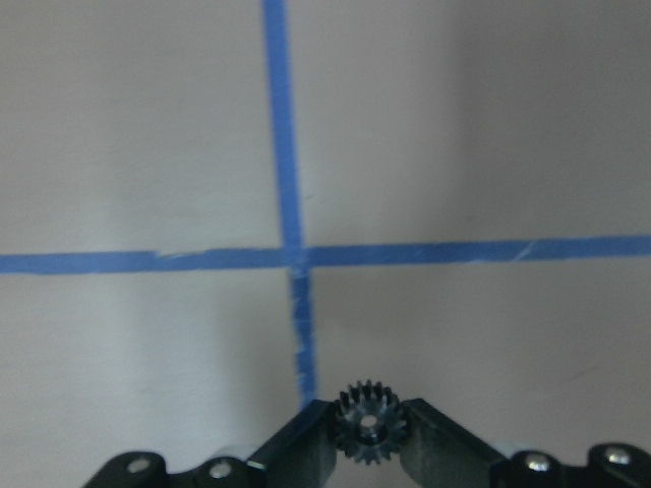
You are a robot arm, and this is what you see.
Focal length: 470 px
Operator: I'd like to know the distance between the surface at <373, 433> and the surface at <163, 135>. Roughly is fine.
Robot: ~15 centimeters
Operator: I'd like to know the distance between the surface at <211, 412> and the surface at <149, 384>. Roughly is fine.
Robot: ~3 centimeters
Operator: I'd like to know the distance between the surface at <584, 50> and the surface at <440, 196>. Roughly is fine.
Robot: ~9 centimeters
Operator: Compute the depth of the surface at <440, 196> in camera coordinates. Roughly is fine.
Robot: 21 centimeters, roughly.
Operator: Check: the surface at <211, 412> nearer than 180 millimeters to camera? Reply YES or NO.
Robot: NO
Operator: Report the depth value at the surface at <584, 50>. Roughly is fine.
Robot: Looks like 20 centimeters.
